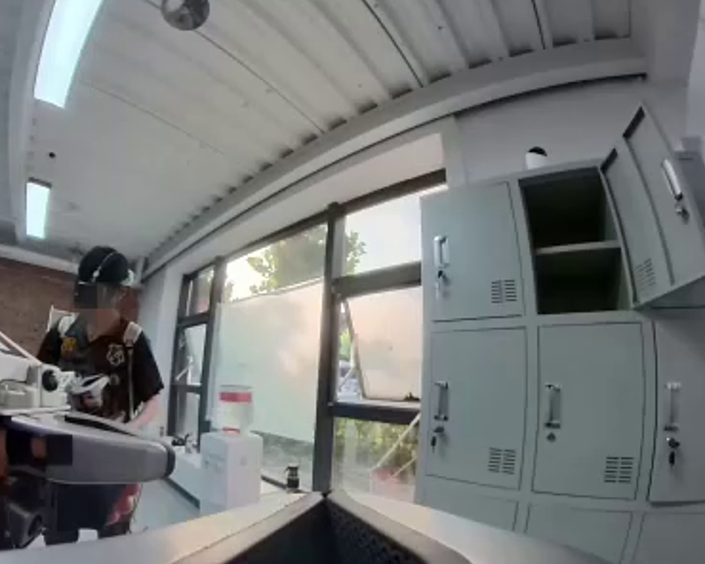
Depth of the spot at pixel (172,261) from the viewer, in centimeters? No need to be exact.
It's roughly 331 cm from the lens.
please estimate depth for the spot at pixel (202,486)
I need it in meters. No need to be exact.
Roughly 1.33 m from the viewpoint.
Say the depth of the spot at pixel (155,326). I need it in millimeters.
About 3102 mm from the camera.
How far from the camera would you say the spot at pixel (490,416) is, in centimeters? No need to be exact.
Roughly 67 cm.
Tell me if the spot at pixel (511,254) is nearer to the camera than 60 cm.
No.
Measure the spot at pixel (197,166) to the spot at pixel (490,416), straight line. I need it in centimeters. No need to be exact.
Approximately 265 cm.
